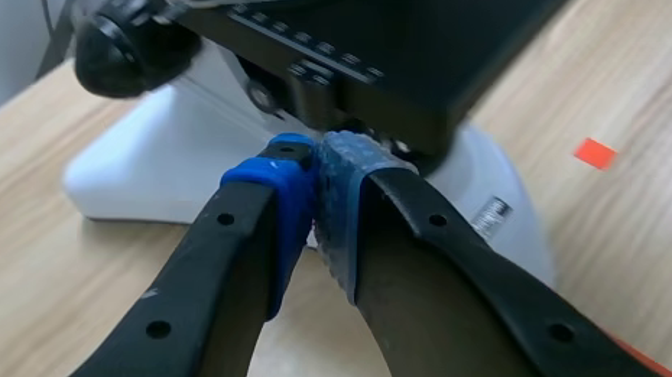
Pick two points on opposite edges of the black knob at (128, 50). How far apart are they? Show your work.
True size ~ 4.7 cm
Edges: (93, 17), (164, 83)
Size in the image = sqrt((164 - 93)**2 + (83 - 17)**2) = 97 px
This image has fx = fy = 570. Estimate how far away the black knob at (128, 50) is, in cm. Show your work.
Distance = focal length * true size / size in the image = 570 * 4.7 / 97 = 27.6 cm
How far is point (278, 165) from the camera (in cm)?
11.6
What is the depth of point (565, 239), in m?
0.326
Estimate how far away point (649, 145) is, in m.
0.355
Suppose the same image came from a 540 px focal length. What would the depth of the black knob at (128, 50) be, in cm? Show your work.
Distance = focal length * true size / size in the image = 540 * 4.7 / 97 = 26.2 cm
